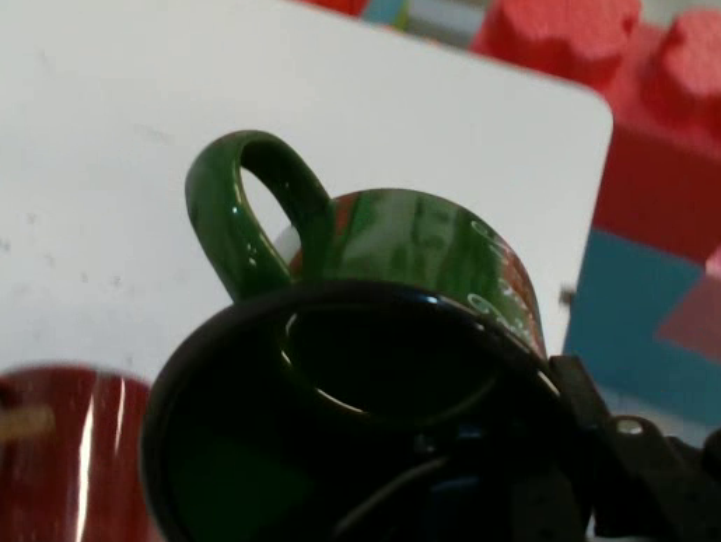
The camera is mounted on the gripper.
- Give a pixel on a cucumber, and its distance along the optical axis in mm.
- Cucumber not visible
- Camera-to-red mug range?
- 344 mm
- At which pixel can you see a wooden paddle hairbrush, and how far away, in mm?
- No wooden paddle hairbrush in view
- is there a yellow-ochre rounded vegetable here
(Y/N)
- N
